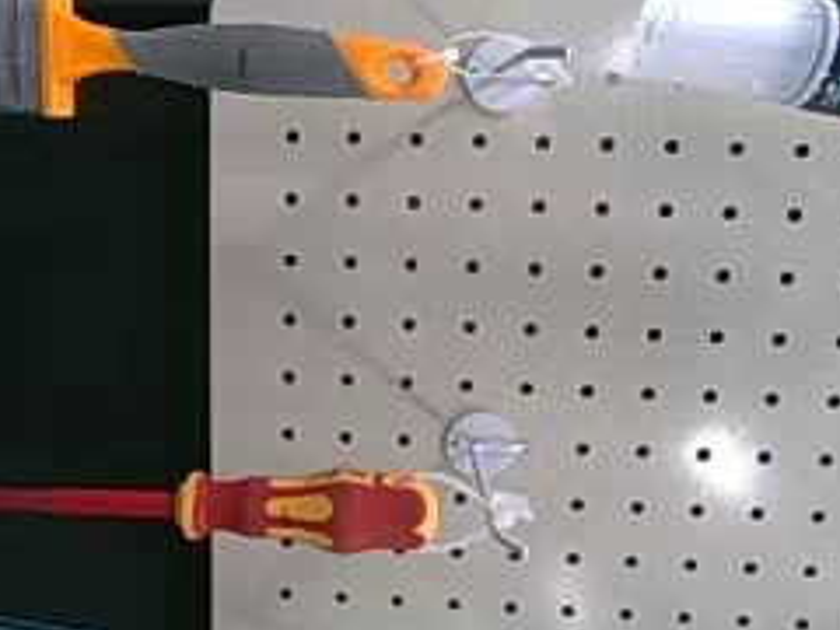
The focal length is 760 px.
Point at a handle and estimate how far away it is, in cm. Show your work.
Pixel: (344, 509)
Edge pixels: (176, 511), (439, 511)
Span in pixels = 439 − 176 = 263 px
Actual span ≈ 9.9 cm
Depth = focal length × actual span / span in pixels = 760 × 9.9 / 263 = 28.6 cm
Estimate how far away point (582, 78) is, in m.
0.341
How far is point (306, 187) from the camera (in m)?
0.358
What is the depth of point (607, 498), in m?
0.372
